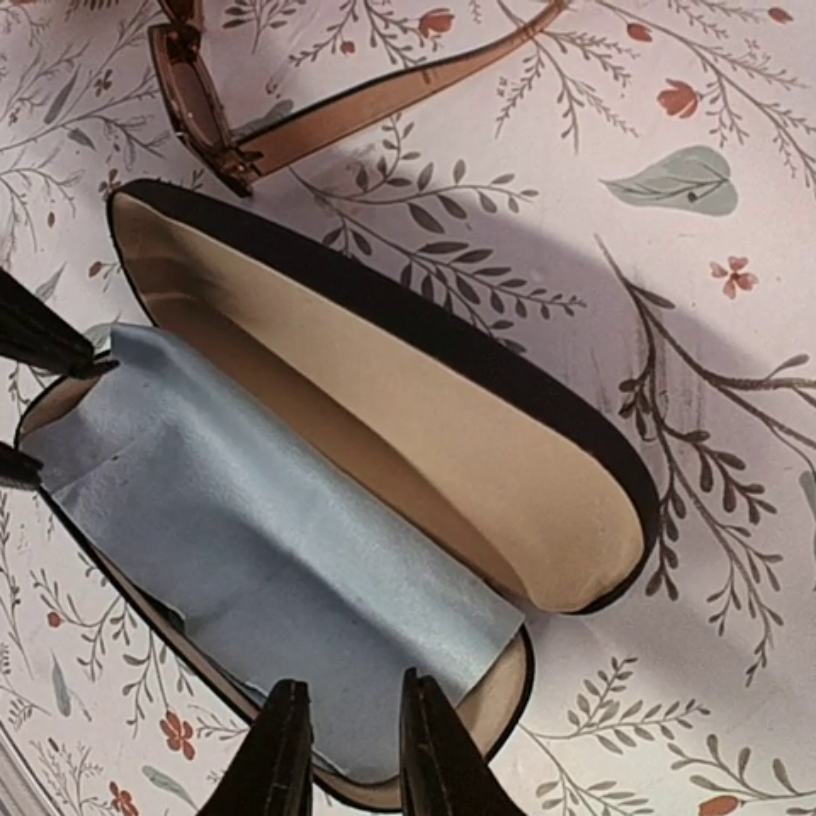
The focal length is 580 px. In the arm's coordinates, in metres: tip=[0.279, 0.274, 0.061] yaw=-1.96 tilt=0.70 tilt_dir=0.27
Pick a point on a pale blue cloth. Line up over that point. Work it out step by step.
Pale blue cloth: at (293, 577)
Spot straight below the gripper: (423, 645)
Error right in the image ≈ -0.032 m
Error up in the image ≈ 0.015 m
Image right, in the arm's axes = (cos(yaw), sin(yaw)) = (cos(-1.96), sin(-1.96)) = (-0.379, -0.925)
Image up, in the arm's axes = (-sin(yaw), cos(yaw)) = (0.925, -0.379)
Move = error right * image right + error up * image up = -0.032 * (-0.379, -0.925) + 0.015 * (0.925, -0.379) = (0.026, 0.024) m
Target = tip + move = (0.279, 0.274) + (0.026, 0.024) = (0.305, 0.298) m
Distance to move = sqrt(0.026^2 + 0.024^2) = 0.035 m
Lined up before the move (within 0.02 m)? 0.035 >= 0.02, so no
